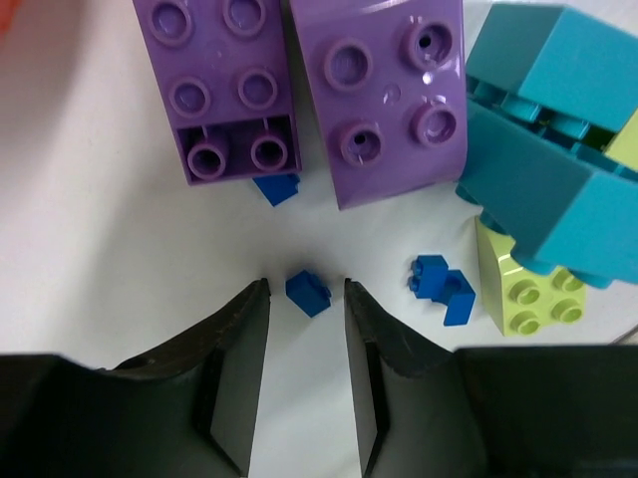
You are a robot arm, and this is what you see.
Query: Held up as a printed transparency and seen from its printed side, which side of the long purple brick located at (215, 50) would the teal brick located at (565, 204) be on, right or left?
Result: right
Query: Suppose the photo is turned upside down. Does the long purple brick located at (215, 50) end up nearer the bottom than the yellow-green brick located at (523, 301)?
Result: yes
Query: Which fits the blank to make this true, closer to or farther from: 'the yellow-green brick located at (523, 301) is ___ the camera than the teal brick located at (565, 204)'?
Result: farther from
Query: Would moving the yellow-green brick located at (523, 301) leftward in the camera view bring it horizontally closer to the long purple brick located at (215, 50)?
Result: yes
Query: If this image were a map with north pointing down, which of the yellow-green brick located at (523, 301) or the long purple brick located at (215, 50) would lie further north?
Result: the yellow-green brick
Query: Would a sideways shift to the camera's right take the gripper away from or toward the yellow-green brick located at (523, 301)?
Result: toward
